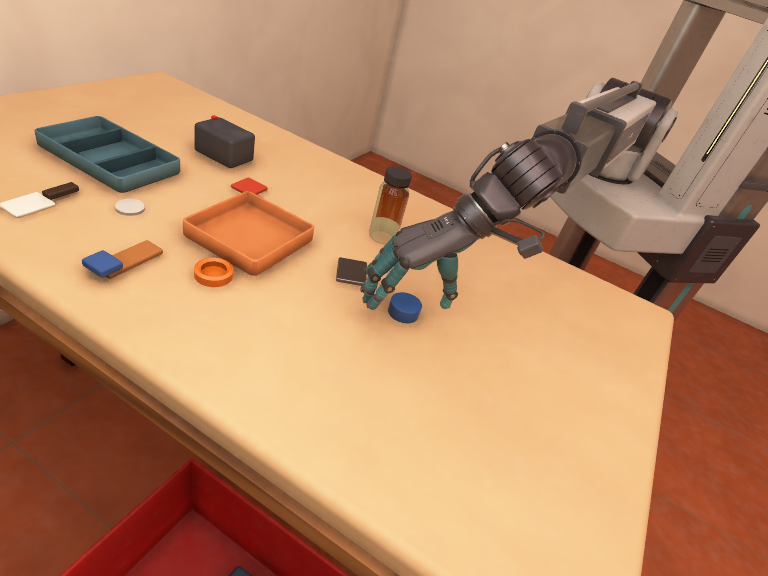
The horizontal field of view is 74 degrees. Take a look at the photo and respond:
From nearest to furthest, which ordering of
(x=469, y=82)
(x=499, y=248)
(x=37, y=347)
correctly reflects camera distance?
1. (x=499, y=248)
2. (x=37, y=347)
3. (x=469, y=82)

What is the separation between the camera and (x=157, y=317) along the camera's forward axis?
2.124 ft

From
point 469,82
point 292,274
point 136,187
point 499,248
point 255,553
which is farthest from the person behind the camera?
point 469,82

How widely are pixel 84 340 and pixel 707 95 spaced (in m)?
2.44

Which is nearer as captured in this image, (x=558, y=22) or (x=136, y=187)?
(x=136, y=187)

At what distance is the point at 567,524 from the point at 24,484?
1.19m

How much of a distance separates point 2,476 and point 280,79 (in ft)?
5.26

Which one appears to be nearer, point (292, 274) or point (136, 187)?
point (292, 274)

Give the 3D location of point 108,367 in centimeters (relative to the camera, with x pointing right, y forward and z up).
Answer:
(-33.7, 62.0, -9.7)

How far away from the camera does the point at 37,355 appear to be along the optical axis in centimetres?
142.0

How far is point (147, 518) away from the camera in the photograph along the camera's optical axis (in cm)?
101.6

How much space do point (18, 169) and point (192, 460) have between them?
0.64 m

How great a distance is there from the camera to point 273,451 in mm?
538

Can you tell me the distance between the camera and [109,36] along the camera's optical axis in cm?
134.9

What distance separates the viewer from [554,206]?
264.4cm

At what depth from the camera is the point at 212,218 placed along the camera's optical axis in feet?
2.72

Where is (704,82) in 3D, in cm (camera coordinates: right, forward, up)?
(133.0, 210.2, 85.3)

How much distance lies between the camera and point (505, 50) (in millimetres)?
2425

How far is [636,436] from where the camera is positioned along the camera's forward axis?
67.2cm

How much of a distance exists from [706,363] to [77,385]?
7.524 feet

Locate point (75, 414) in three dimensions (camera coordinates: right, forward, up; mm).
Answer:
(-797, 1308, -327)

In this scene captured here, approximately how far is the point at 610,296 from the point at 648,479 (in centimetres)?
39.3

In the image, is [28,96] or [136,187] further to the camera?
[28,96]
